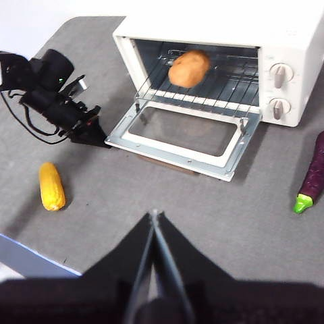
Checking the cream-white oven at (285, 34) against the yellow corn cob at (51, 186), the one with less depth is the cream-white oven.
From the viewpoint of this photo, the orange-brown potato at (189, 68) is 0.59 m away.
Comparing point (58, 174) and the purple eggplant at (321, 165), the smaller distance from the camera belongs to the purple eggplant at (321, 165).
Straight-line distance, the yellow corn cob at (51, 186) to the cream-white oven at (285, 34): 0.52 m.
